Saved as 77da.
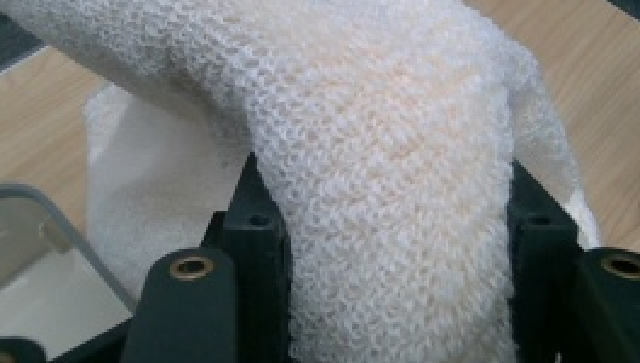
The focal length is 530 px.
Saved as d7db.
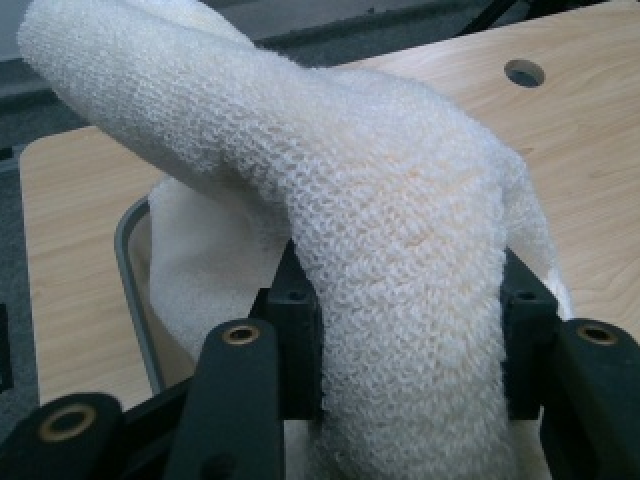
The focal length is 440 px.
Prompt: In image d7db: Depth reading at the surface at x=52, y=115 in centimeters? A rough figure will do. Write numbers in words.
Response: one hundred twenty-nine centimetres

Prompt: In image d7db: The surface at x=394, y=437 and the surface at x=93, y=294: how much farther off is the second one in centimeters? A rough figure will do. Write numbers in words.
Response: twenty-nine centimetres

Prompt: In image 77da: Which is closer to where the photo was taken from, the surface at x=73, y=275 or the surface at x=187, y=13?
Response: the surface at x=187, y=13

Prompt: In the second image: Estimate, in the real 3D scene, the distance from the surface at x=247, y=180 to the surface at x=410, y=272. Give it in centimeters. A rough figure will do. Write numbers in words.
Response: four centimetres

